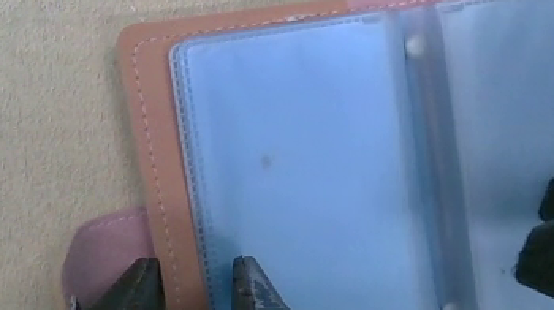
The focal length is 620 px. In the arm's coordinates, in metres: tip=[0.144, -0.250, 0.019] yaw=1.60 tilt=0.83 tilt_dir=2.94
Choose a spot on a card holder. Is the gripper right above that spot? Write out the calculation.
Card holder: at (374, 154)
Where the gripper would land: (194, 271)
Gap right in the picture ≈ 0.046 m
Gap up in the picture ≈ 0.029 m
Picture right, in the arm's axes = (cos(yaw), sin(yaw)) = (cos(1.60), sin(1.60)) = (-0.029, 1.000)
Picture up, in the arm's axes = (-sin(yaw), cos(yaw)) = (-1.000, -0.029)
Move = gap right × picture right + gap up × picture up = 0.046 × (-0.029, 1.000) + 0.029 × (-1.000, -0.029) = (-0.030, 0.045) m
Goal = tip + move = (0.144, -0.250) + (-0.030, 0.045) = (0.114, -0.205) m
Length of the move = √((-0.030)² + 0.045²) = 0.054 m
Lined up (within 0.02 m)? 0.054 ≥ 0.02, so no
